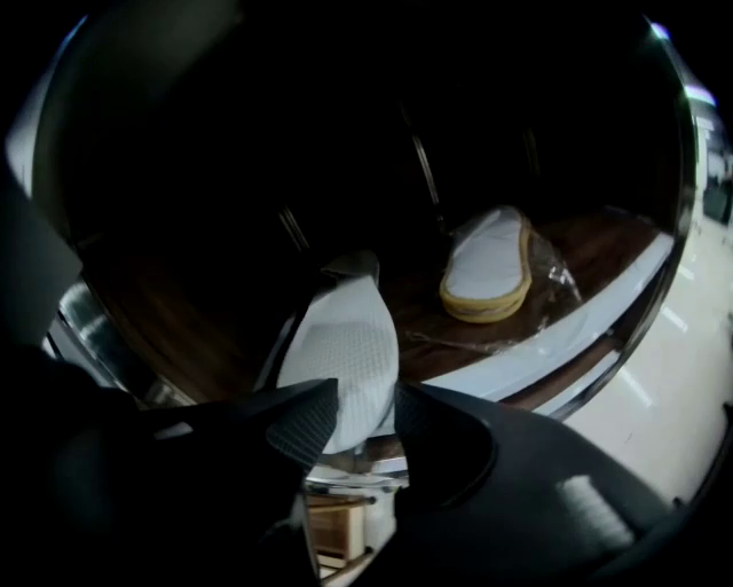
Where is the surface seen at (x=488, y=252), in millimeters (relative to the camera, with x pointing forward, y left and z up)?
(162, -130, 42)

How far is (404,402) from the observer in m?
0.08

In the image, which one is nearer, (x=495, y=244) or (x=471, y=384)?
(x=471, y=384)

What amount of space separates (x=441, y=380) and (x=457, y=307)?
0.06 meters

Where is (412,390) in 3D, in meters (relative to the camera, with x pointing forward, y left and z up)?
(0.077, -0.022, -0.048)

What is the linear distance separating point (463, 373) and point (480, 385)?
0.052ft

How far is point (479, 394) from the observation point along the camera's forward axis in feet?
0.32

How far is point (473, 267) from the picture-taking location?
0.16m

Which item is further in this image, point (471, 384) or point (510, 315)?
point (510, 315)

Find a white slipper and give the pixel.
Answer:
[345,345]

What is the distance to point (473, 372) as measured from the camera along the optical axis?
0.365ft

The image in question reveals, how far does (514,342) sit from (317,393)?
0.480ft

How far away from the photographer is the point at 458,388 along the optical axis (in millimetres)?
107

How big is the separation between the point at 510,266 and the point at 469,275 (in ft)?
0.14

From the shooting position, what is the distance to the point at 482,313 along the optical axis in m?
0.13

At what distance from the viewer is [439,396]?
0.203 ft

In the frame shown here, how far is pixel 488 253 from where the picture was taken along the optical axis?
0.16 metres
